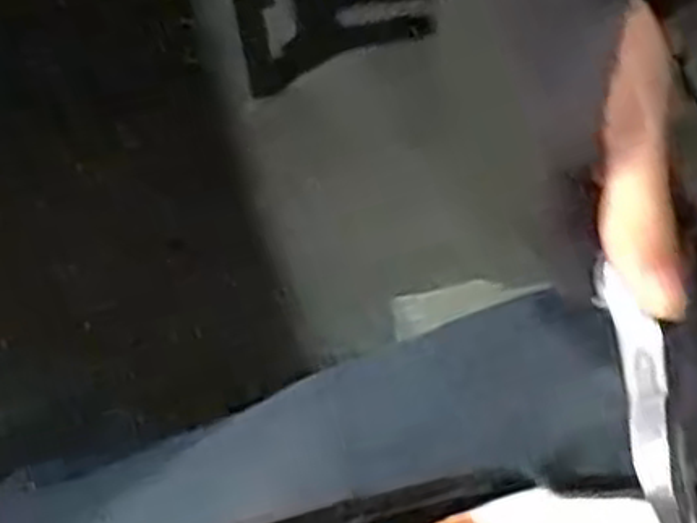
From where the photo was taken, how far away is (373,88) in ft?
4.418

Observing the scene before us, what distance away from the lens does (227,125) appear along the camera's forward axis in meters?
1.288

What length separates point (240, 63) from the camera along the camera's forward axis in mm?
1253

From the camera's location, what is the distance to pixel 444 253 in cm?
146.2

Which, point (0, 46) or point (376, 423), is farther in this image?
point (0, 46)

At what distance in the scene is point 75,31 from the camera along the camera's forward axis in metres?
1.153

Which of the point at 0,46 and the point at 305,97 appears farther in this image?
the point at 305,97

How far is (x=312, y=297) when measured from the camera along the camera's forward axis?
4.652ft

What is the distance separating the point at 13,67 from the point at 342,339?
1.802ft

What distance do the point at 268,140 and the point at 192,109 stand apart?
0.105 metres

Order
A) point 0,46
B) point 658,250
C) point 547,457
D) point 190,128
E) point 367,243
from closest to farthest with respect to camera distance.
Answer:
point 658,250 < point 547,457 < point 0,46 < point 190,128 < point 367,243

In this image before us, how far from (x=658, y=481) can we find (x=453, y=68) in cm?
110.7

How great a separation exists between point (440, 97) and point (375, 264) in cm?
24.1

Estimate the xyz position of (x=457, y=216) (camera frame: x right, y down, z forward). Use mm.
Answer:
(150, -62, 1455)

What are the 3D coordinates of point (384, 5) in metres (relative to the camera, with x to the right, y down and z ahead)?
(0.045, -0.313, 1.301)

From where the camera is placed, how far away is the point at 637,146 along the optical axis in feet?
0.985

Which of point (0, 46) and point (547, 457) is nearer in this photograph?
point (547, 457)

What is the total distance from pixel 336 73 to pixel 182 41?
0.199 metres

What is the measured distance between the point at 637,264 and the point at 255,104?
1015 millimetres

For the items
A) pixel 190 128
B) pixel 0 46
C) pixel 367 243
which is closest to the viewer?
pixel 0 46

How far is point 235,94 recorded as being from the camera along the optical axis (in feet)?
4.163

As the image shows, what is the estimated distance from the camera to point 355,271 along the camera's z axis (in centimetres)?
143.1

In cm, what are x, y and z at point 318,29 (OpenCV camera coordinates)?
(-3.5, -27.6, 128.0)
